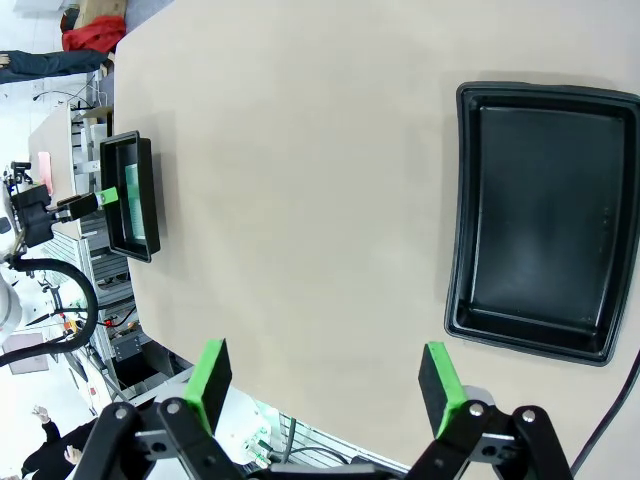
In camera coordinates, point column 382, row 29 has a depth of 26 centimeters.
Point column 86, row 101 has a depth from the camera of 245 centimeters.
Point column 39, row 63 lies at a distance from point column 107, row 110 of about 96 centimeters.
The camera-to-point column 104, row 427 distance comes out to 8 centimeters.
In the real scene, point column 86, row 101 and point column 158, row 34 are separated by 285 centimeters, point to point.
